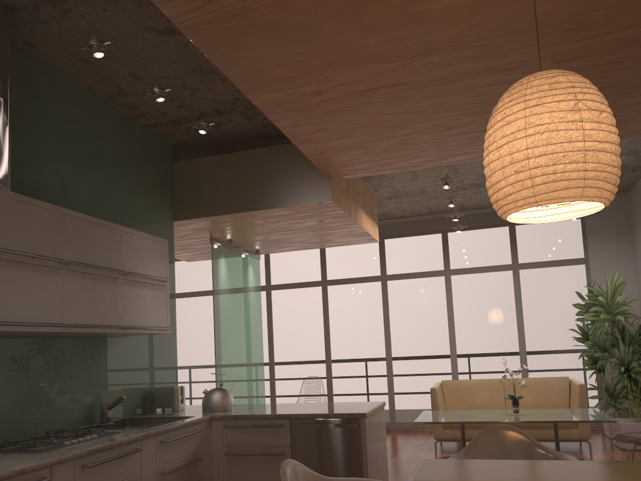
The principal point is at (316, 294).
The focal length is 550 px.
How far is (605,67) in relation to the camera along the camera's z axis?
118 inches

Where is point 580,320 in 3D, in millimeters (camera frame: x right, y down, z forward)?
(3757, 372, 7859)

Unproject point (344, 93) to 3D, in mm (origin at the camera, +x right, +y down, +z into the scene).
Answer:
(161, -1140, 3142)

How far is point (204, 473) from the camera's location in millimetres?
4032

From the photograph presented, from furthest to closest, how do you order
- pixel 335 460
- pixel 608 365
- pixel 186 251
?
1. pixel 608 365
2. pixel 186 251
3. pixel 335 460

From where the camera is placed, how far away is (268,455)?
3969 mm

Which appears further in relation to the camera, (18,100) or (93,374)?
(93,374)

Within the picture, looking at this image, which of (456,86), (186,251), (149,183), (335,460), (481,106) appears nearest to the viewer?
(456,86)

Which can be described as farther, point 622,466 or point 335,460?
point 335,460

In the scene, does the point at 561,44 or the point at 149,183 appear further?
the point at 149,183

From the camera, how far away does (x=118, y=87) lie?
4.18m

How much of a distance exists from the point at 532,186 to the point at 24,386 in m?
3.15

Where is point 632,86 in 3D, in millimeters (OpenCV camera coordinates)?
(1854, -1216, 3240)

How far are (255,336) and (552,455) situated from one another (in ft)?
14.6

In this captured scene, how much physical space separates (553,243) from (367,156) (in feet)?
17.1

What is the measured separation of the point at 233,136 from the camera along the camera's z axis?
5242 mm

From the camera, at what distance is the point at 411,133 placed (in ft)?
12.4

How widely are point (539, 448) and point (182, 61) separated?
3399 mm

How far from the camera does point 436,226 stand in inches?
348

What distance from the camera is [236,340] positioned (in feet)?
21.0

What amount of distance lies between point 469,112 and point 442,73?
23.7 inches

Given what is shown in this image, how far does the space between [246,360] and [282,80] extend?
4.21 meters

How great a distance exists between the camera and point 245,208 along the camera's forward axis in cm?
502
